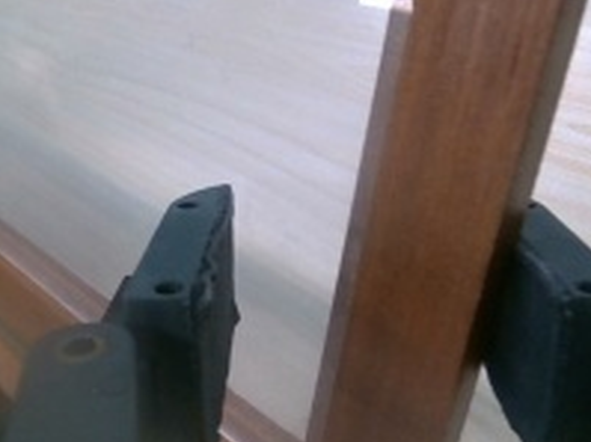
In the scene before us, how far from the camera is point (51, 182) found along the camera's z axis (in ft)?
0.54

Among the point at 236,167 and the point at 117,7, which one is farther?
the point at 117,7

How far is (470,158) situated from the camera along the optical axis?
77mm

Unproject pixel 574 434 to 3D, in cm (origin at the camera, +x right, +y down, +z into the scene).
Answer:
(3.3, 2.5, 7.7)

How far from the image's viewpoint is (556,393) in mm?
75

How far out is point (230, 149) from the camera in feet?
0.36

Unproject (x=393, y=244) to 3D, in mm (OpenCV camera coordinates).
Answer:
(13, 3, 85)

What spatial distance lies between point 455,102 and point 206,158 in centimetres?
5.1

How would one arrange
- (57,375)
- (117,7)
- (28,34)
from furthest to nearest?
(28,34)
(117,7)
(57,375)

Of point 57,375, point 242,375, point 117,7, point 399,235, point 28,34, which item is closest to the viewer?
point 57,375

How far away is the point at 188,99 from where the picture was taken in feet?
0.39

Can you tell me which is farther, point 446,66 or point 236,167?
point 236,167

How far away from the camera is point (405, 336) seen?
86 millimetres

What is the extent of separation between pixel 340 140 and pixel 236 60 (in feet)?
0.09

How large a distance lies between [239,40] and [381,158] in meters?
0.04

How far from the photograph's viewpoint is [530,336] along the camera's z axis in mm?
79

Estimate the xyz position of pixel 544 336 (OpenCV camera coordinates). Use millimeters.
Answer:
(29, 14, 76)

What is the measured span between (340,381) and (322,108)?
0.04 meters

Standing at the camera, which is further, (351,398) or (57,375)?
(351,398)

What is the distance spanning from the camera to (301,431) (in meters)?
0.10

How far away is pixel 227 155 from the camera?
0.11 metres

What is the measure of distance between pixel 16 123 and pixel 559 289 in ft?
0.48

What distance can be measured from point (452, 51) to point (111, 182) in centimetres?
9.1
